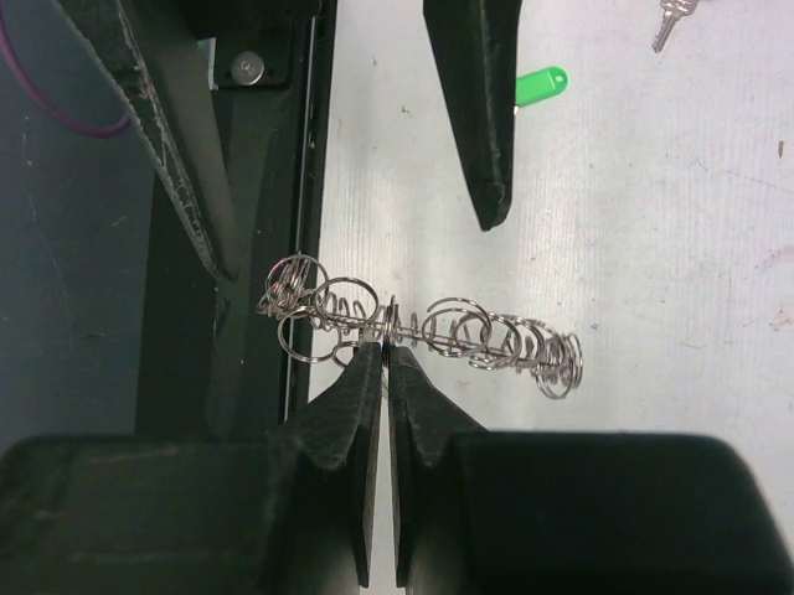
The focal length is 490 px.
Input: In 3D, how far are the fingertips from the green-headed key at (540, 84)? No need to be exact.
Output: 32 cm.
